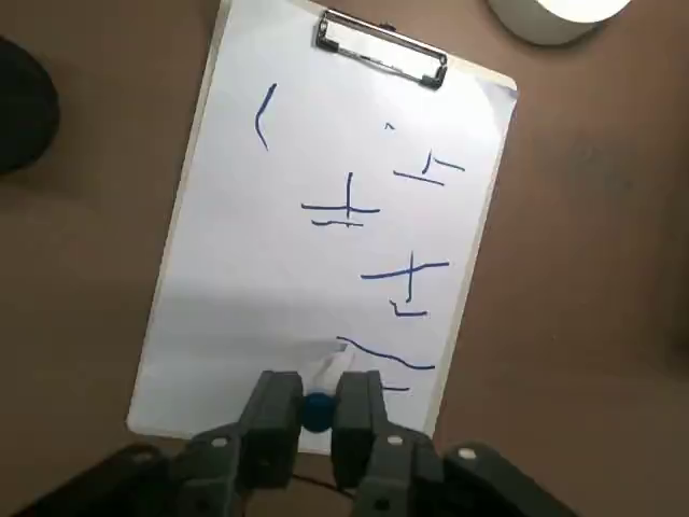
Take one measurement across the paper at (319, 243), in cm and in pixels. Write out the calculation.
True span ≈ 21.7 cm
Edges: (177, 208), (468, 280)
Apparent span = √((468 − 177)² + (280 − 208)²) = 300 px
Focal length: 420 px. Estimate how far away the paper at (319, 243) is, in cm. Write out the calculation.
Depth = focal length × true span ÷ apparent span = 420 × 21.7 ÷ 300 = 30.4 cm
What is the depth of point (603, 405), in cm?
36.4
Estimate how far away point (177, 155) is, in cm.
27.0
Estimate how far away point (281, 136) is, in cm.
28.1
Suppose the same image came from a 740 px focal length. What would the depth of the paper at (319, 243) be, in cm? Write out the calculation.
Depth = focal length × true span ÷ apparent span = 740 × 21.7 ÷ 300 = 53.5 cm
